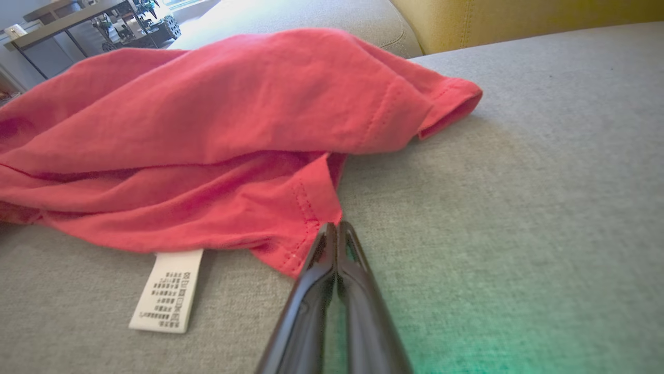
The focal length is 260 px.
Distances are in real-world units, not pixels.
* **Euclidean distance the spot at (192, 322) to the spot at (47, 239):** 15.5 cm
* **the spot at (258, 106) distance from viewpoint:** 14.2 cm
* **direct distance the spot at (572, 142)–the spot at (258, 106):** 18.6 cm
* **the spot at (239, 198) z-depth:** 14.6 cm
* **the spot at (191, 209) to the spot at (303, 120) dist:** 8.3 cm
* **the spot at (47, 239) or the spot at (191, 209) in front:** the spot at (191, 209)
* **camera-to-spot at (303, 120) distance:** 13.8 cm
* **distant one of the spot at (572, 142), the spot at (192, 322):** the spot at (572, 142)
